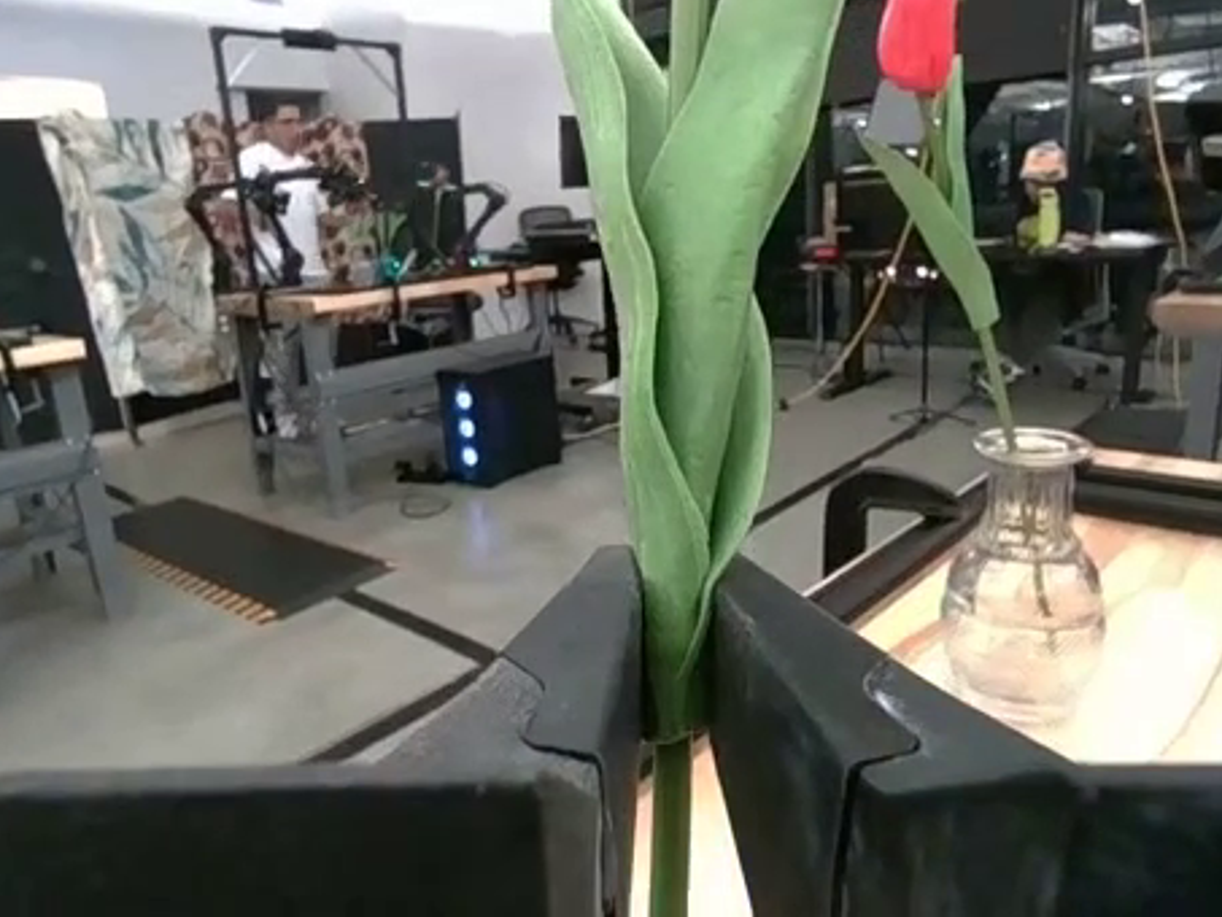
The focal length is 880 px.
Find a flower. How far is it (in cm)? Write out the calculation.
Position in the image: (918, 25)
Endpoints: (882, 16), (952, 24)
Size in the image = sqrt((952 - 882)^2 + (24 - 16)^2) = 70 px
Physical size ≈ 2.5 cm
Distance = focal length * physical size / size in the image = 880 * 2.5 / 70 = 31.4 cm
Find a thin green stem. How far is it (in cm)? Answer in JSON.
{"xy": [673, 764], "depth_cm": 10.4}
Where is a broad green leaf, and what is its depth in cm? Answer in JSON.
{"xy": [953, 252], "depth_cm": 35.6}
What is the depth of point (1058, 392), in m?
4.206
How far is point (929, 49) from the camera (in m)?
0.323
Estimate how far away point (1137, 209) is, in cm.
423.7
